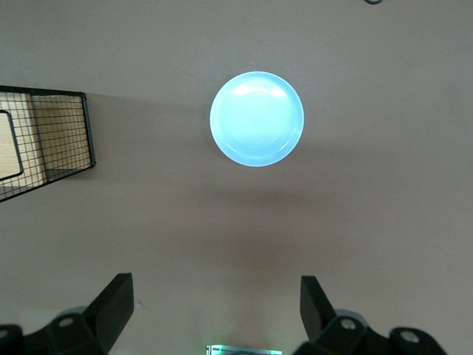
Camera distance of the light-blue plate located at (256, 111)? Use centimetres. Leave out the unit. 57.2
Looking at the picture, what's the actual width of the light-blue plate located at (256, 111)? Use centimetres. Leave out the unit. 18.4
